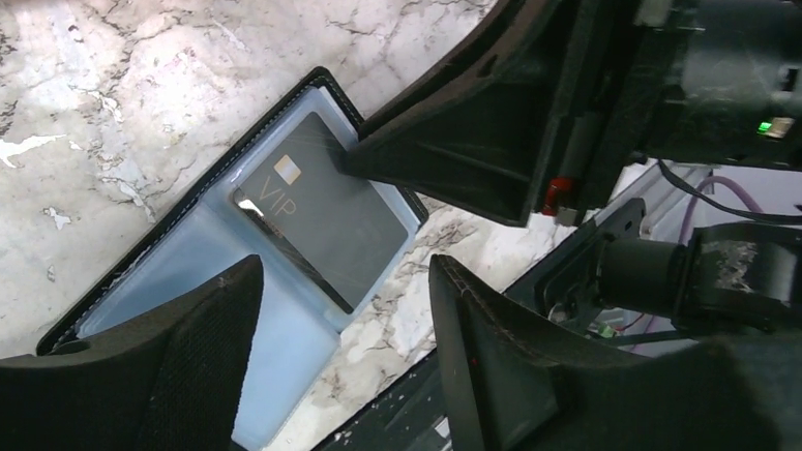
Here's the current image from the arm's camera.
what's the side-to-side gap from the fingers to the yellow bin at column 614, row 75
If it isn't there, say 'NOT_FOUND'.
NOT_FOUND

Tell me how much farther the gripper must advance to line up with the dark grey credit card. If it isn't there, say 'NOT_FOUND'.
Approximately 4.8 cm.

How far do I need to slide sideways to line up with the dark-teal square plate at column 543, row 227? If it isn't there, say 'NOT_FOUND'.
NOT_FOUND

